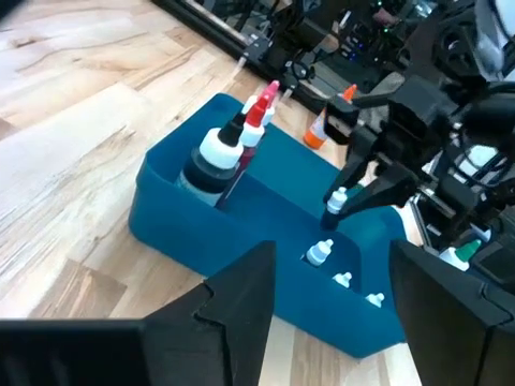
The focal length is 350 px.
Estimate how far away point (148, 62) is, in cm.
46.9
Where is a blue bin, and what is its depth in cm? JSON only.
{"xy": [205, 236], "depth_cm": 24.8}
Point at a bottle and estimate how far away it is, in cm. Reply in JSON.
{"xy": [314, 135], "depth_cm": 58.7}
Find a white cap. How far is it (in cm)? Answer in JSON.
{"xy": [338, 198], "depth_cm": 33.5}
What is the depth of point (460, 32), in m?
0.375
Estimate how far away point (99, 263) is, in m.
0.231
